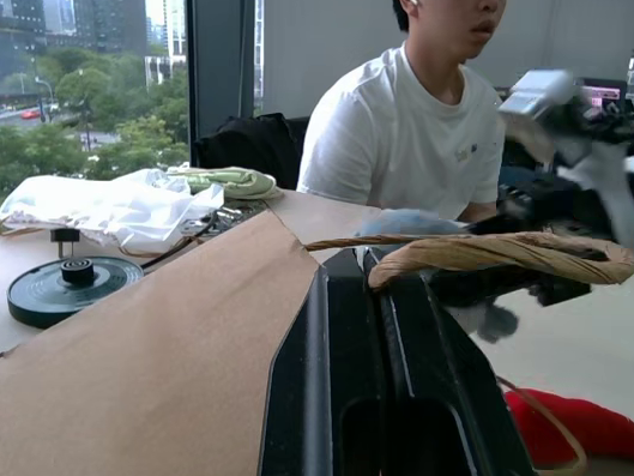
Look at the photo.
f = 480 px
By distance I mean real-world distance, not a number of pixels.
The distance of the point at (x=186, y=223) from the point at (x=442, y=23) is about 21.5 inches.
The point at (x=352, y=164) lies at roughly 33.8 inches from the camera.
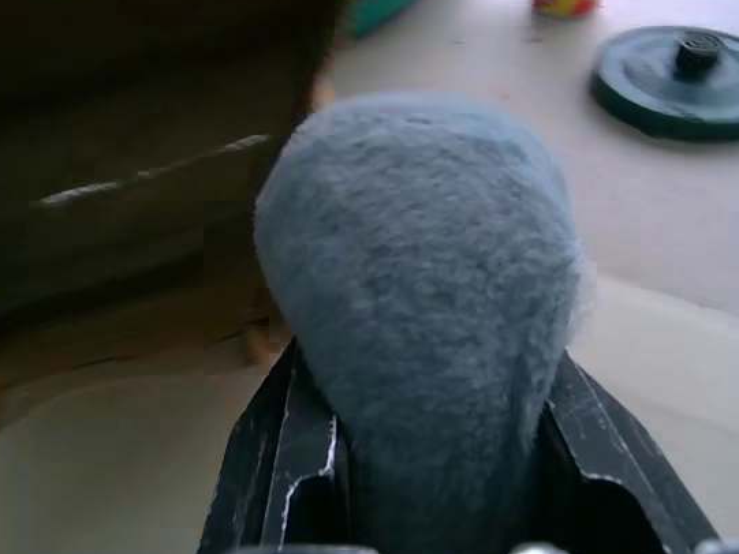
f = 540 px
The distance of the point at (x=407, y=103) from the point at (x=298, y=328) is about 1.3 inches.
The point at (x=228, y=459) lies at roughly 2.4 inches from the camera.
